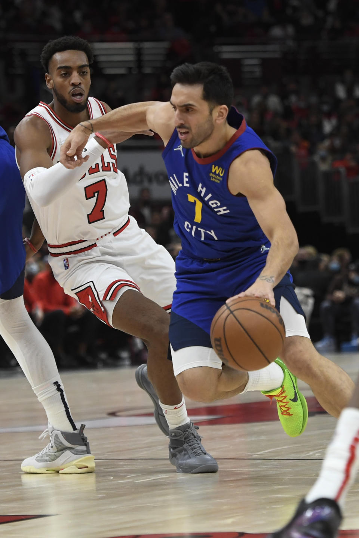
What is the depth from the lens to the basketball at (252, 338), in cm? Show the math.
Edge pixels: (248, 295), (248, 371)
Physical size parallel to the image plane ≈ 30.2 cm
Size in pixels = 371 - 295 = 76 px
Focal length ≈ 1600 px
Depth = focal length * physical size / size in pixels = 1600 * 30.2 / 76 = 635.8 cm
